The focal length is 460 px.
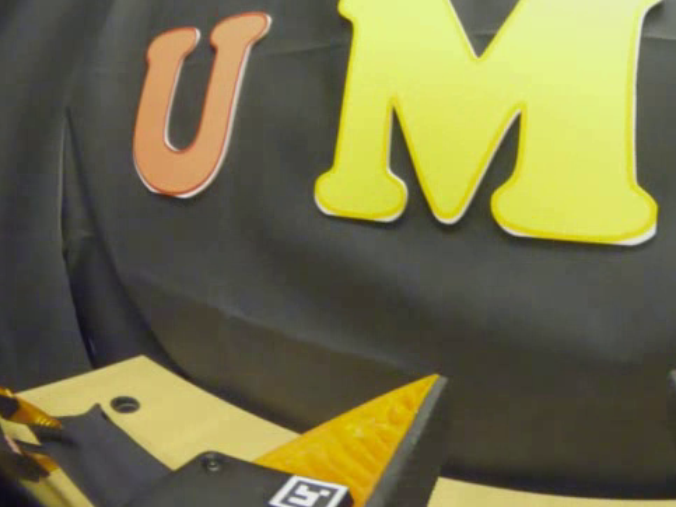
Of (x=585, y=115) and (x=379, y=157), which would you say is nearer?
(x=585, y=115)

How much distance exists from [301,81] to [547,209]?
0.352 metres

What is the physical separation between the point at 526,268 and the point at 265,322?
1.214 feet

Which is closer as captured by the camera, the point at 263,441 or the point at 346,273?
the point at 346,273

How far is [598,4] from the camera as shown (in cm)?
30.7

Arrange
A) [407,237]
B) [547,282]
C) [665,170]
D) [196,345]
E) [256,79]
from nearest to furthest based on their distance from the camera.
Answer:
1. [665,170]
2. [547,282]
3. [407,237]
4. [256,79]
5. [196,345]

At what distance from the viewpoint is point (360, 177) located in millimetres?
483

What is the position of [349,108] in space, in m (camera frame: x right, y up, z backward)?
(0.004, 0.180, -0.485)

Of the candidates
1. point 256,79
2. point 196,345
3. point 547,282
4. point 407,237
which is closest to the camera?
point 547,282

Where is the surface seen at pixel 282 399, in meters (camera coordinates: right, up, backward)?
(-0.105, -0.243, -0.652)

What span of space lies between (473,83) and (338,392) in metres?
0.455

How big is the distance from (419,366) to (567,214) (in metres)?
0.256

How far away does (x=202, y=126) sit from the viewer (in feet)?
2.133

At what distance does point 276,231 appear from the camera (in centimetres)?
57.0

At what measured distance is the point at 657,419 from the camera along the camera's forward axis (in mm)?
355

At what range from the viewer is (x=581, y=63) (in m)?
0.325

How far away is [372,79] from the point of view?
46.3 cm

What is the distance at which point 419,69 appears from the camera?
0.427 metres

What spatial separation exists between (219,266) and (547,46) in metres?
0.534

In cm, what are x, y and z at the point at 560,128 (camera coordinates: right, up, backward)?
(19.2, 12.7, -34.5)

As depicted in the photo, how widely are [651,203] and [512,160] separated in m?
0.136

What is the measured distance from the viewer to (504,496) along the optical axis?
0.464 metres

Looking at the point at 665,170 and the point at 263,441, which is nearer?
the point at 665,170
